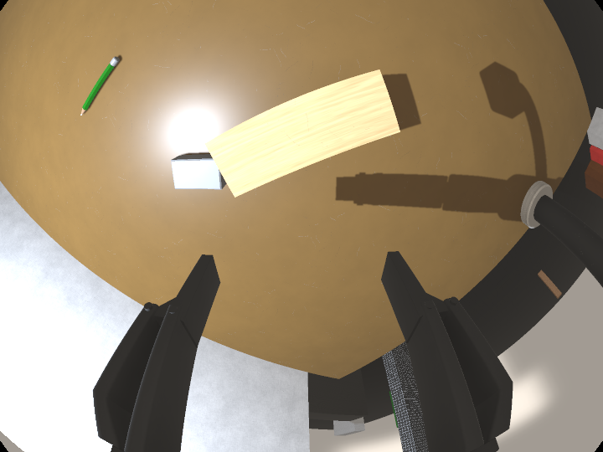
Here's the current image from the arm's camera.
Compute the norm of the vector from the block at [304, 131] to the pencil at [100, 84]. Give it in m.
0.280 m

From the camera, how far is the surface at [542, 277] in m?
Depth: 1.321 m.

Can you tell how far the surface at [288, 15] is from the camera in m?
That's 0.164 m.

Tell me if the surface at [285, 156] is beyond 0.1 m from the camera. Yes or no?
yes

